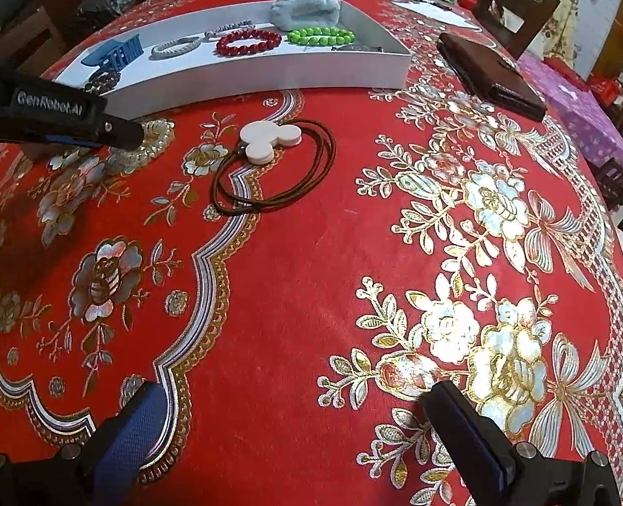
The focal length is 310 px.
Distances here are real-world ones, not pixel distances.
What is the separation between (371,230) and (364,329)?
4.9 centimetres

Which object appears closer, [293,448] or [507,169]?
[293,448]

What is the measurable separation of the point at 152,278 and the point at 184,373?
1.90 inches

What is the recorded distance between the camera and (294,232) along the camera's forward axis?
5.61 inches

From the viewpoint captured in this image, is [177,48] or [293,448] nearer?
[293,448]

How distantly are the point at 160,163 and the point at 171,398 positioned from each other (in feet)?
0.448

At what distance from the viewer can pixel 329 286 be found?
0.129 meters

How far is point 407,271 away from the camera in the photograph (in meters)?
0.135

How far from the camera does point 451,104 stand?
218mm

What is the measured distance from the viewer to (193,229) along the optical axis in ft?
0.467

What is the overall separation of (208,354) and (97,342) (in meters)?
0.057

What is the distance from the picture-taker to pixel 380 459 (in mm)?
93

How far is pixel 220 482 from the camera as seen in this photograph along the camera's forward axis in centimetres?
8.6

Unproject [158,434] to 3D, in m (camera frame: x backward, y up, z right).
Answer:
(-0.089, -0.066, -0.057)

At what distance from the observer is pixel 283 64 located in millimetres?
187

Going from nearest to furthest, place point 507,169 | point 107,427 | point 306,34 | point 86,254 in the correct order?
point 107,427 → point 86,254 → point 507,169 → point 306,34

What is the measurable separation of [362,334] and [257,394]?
4.8 centimetres

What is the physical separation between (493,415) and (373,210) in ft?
0.368

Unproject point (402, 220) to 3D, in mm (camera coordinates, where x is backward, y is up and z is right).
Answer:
(-149, 17, 45)

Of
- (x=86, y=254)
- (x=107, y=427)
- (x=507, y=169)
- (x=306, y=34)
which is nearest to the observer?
(x=107, y=427)

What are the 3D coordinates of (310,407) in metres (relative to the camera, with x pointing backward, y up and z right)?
(-0.104, -0.057, 0.000)

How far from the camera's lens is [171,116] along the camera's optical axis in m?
0.195

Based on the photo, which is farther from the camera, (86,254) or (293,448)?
(86,254)
